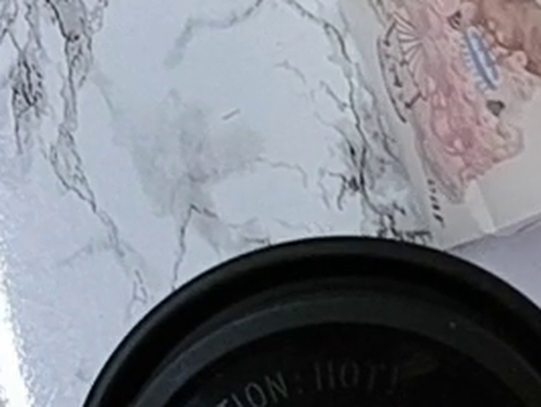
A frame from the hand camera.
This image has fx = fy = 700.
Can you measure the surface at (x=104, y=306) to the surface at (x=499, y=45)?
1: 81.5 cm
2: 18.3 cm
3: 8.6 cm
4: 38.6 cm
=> 2: 18.3 cm
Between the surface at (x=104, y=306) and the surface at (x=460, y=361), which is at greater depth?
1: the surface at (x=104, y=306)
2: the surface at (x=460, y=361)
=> 1: the surface at (x=104, y=306)
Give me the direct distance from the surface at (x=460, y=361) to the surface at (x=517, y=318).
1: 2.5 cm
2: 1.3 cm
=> 2: 1.3 cm
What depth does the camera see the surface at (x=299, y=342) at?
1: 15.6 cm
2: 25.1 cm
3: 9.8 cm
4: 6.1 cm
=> 3: 9.8 cm
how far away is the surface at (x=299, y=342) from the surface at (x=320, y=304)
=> 0.6 cm
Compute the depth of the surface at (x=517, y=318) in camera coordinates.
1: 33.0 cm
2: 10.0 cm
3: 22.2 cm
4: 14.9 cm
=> 2: 10.0 cm
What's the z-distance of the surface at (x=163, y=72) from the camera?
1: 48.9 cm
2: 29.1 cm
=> 2: 29.1 cm
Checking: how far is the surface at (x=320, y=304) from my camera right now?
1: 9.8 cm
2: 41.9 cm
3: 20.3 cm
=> 1: 9.8 cm
